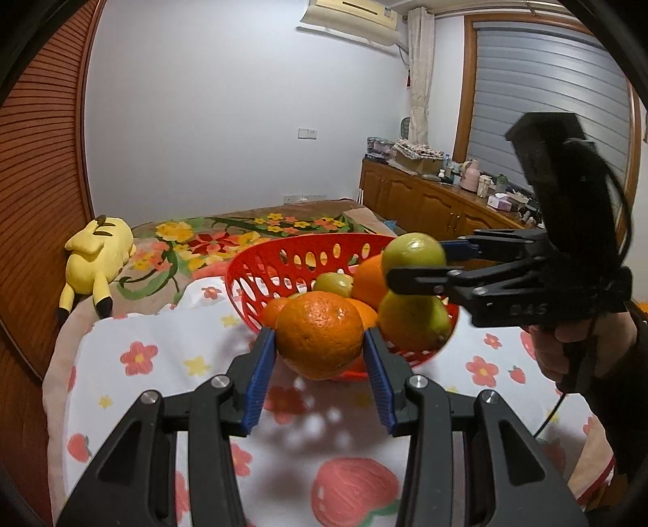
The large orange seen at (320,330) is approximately 4.1 cm in width.
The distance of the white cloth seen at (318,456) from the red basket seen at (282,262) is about 23.5 cm.
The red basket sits 32.4 cm from the camera.
